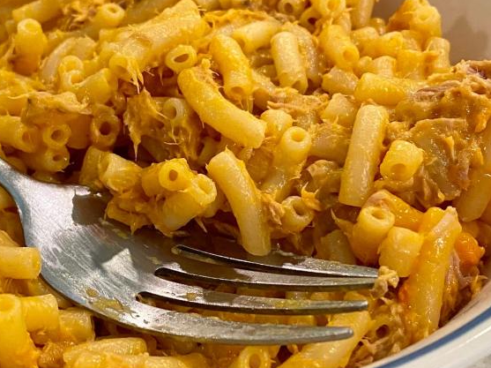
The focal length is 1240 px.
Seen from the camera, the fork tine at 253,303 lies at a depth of 224 mm.
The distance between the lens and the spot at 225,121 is 238 mm.
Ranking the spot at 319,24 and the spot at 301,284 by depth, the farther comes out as the spot at 319,24.
